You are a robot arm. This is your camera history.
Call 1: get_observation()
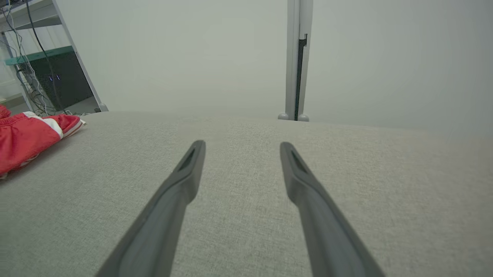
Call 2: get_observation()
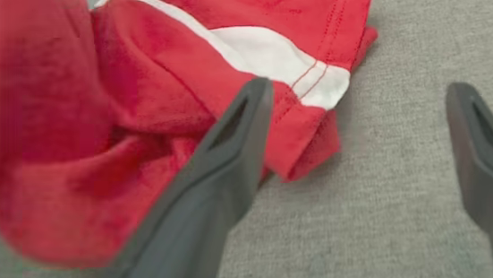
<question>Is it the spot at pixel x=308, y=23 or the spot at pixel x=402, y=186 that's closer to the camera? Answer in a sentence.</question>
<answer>The spot at pixel x=402, y=186 is closer to the camera.</answer>
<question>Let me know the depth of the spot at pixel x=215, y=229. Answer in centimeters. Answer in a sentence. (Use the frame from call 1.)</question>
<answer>It's about 19.2 cm away.</answer>
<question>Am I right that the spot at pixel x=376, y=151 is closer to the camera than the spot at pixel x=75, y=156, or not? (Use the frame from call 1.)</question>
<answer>Yes.</answer>
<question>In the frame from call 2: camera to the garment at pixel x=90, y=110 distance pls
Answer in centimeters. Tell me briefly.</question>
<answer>Somewhere near 18.6 cm.</answer>
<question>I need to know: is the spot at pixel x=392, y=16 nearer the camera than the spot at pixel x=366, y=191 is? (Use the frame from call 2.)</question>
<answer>No.</answer>
